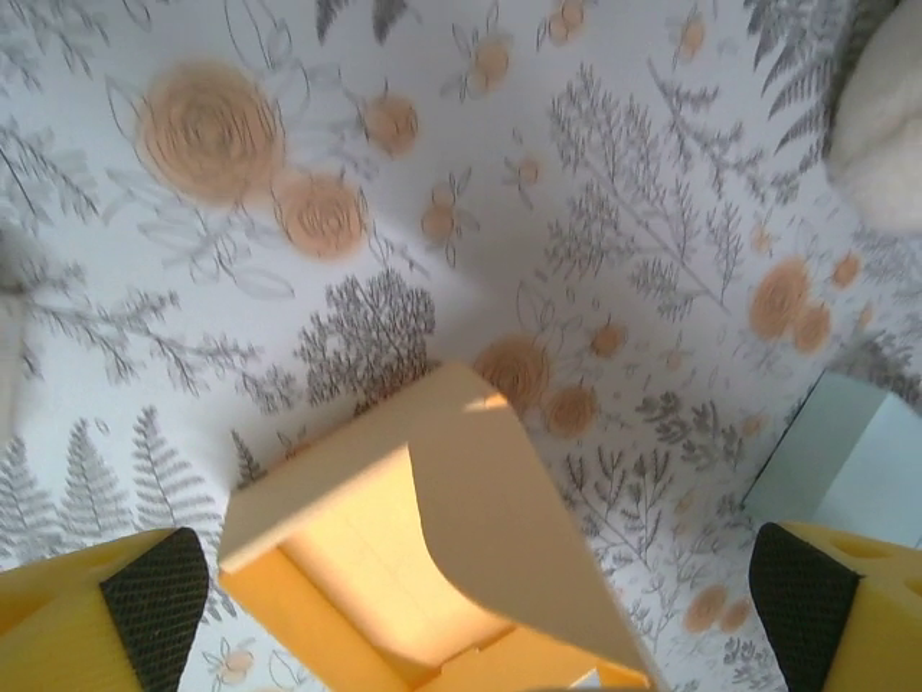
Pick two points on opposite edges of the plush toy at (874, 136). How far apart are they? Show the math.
Real span ≈ 8.5 cm
Edge pixels: (874, 36), (874, 228)
Apparent span = 228 − 36 = 192 px
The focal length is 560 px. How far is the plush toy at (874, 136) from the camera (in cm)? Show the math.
Distance = focal length × real span ÷ apparent span = 560 × 8.5 ÷ 192 = 24.8 cm
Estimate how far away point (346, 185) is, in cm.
19.3
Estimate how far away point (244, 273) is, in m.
0.188
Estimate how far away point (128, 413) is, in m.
0.186
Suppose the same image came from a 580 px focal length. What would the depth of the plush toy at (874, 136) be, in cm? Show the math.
Distance = focal length × real span ÷ apparent span = 580 × 8.5 ÷ 192 = 25.7 cm
